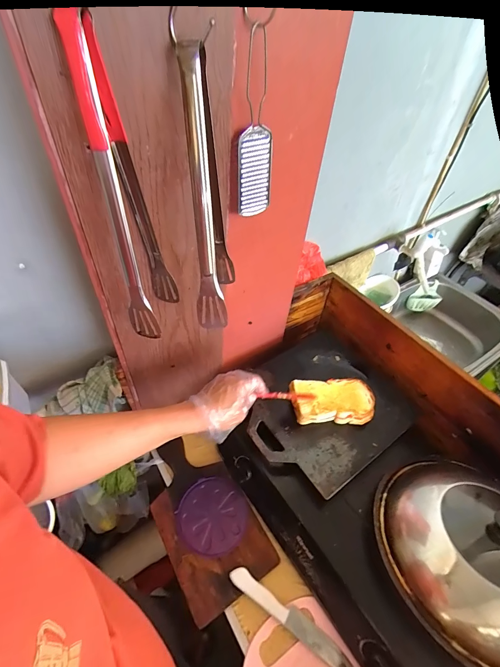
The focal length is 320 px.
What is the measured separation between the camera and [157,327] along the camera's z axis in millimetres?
443

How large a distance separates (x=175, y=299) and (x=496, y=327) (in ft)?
4.333

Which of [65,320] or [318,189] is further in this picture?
[318,189]

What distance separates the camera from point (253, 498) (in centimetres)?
67.2

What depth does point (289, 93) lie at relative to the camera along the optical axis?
0.404 meters

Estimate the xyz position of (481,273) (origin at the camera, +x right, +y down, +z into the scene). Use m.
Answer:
(0.991, -0.258, 1.367)

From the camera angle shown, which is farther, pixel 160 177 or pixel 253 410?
pixel 253 410

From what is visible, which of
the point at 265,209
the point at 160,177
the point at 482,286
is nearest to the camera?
the point at 160,177

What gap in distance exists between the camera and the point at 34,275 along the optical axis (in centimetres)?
51.8

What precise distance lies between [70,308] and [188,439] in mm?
387

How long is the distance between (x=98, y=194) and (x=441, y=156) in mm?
947

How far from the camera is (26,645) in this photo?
0.184 m

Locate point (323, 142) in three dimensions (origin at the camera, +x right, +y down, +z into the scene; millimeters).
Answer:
(112, -293, 489)

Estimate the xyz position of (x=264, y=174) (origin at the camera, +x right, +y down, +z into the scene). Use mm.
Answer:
(20, -226, 455)

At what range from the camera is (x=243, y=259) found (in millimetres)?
573

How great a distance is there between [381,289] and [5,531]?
1.175 metres

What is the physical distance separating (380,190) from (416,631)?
91.4cm

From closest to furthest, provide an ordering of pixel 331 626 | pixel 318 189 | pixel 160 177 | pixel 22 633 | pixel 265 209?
pixel 22 633
pixel 160 177
pixel 265 209
pixel 331 626
pixel 318 189

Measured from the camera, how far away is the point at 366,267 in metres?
0.970

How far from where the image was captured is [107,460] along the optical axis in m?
0.426

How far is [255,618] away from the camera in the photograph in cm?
56.1

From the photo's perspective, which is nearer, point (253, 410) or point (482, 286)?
point (253, 410)

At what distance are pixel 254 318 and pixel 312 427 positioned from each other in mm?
260
